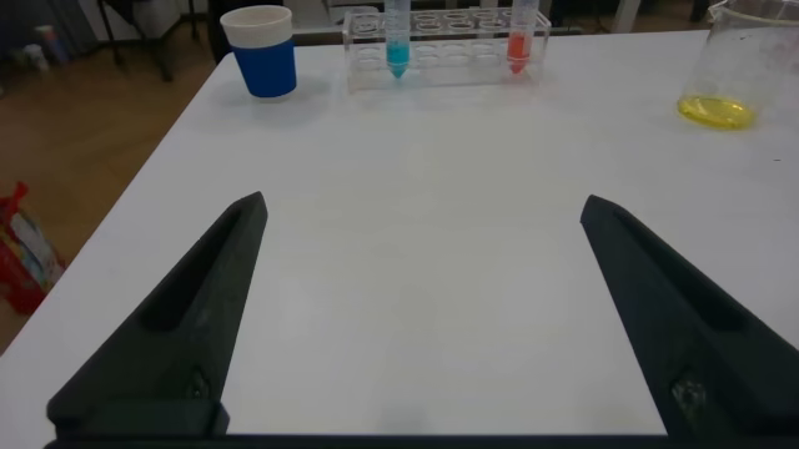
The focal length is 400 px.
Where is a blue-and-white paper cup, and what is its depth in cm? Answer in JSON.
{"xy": [270, 67], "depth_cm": 45.5}
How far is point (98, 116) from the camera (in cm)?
200.4
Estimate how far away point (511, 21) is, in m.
0.468
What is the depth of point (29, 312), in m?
1.106
